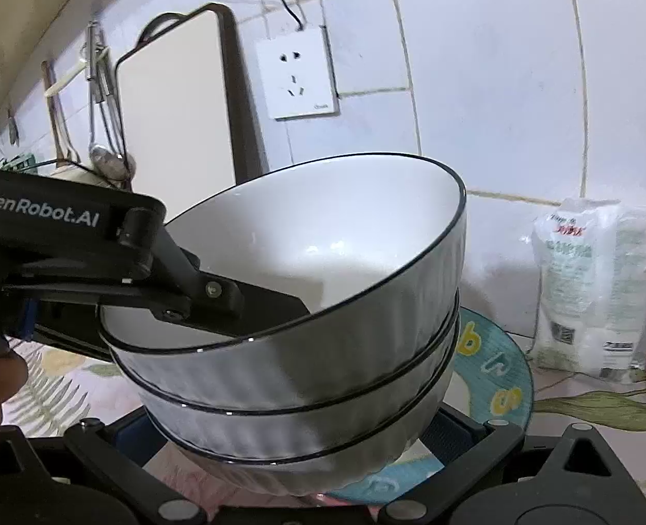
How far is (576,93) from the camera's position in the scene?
0.23 m

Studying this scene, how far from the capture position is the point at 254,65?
0.39 m

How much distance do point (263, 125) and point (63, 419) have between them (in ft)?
1.29

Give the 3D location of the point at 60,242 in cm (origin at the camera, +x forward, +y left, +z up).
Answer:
(7.9, 6.4, 0.7)

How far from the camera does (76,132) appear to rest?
2.364 ft

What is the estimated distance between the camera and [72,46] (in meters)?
0.59

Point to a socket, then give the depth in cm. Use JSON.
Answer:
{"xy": [297, 74], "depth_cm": 36.5}

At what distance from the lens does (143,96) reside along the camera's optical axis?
49.0 cm

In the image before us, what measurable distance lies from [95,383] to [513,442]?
0.42 metres

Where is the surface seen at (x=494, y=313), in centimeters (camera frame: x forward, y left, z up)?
(35.8, -17.3, -4.6)

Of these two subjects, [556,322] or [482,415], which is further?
[556,322]

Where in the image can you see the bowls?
(324, 325)

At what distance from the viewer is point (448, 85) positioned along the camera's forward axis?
0.29 meters

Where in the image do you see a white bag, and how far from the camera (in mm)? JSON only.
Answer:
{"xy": [592, 289], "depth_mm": 250}

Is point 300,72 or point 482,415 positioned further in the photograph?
point 300,72

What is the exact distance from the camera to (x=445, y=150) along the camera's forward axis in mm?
325

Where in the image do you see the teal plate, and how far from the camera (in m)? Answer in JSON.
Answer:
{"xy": [503, 368], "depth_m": 0.256}

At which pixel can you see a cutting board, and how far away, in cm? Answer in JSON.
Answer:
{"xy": [180, 110], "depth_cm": 45.0}

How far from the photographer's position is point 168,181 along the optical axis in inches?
20.26

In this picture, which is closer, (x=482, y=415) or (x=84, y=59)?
(x=482, y=415)

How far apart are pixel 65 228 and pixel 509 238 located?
33.6 cm
